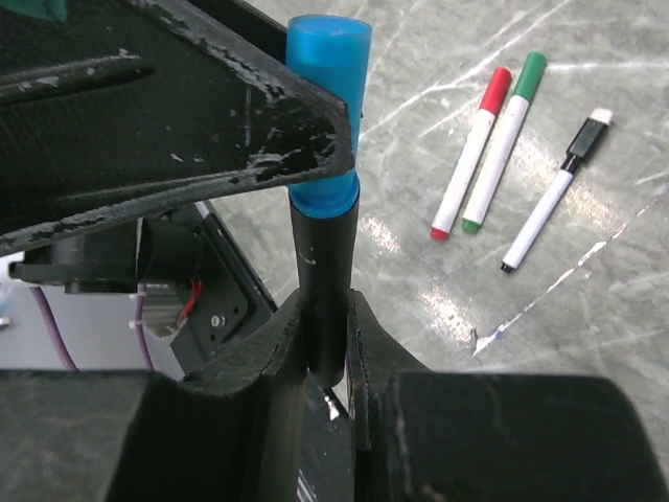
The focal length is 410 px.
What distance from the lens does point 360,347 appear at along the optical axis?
9.2 cm

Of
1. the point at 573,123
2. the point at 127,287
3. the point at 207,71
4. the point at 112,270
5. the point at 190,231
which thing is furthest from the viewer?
the point at 190,231

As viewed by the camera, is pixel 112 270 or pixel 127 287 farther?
pixel 127 287

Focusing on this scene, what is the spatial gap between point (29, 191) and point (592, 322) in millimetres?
271

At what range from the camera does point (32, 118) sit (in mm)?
68

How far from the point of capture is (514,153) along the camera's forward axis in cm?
27.4

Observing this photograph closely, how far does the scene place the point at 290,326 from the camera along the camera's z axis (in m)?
0.106

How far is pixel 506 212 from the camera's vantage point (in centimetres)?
27.3

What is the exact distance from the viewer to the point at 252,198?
396mm

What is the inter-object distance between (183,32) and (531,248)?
25.1cm

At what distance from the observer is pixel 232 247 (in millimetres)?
398

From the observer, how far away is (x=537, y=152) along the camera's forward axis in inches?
10.50

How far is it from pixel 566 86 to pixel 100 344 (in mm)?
548

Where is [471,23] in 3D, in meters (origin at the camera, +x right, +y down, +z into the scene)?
(0.095, -0.165, 0.299)

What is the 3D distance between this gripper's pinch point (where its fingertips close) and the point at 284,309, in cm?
3.0

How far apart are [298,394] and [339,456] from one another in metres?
0.248

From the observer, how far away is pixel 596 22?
0.842ft

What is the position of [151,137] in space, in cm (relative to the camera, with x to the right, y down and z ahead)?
(-3.3, -1.9, 7.1)

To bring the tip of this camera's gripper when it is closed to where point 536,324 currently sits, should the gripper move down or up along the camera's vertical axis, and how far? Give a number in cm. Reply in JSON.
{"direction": "down", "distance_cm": 2.9}

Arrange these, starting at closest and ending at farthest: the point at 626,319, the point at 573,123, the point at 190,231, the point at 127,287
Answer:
1. the point at 626,319
2. the point at 573,123
3. the point at 127,287
4. the point at 190,231

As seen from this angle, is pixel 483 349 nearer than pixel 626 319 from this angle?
No

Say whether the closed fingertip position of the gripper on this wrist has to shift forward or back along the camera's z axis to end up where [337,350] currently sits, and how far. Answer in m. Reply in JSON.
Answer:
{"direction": "back", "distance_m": 0.022}

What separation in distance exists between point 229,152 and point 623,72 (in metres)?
0.272

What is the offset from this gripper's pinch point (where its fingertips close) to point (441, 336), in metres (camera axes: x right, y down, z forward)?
(0.075, 0.043, 0.138)

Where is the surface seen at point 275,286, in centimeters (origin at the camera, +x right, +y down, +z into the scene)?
(-6.0, 3.3, 37.0)

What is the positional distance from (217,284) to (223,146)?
33.9cm

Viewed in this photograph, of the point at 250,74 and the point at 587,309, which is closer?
the point at 250,74
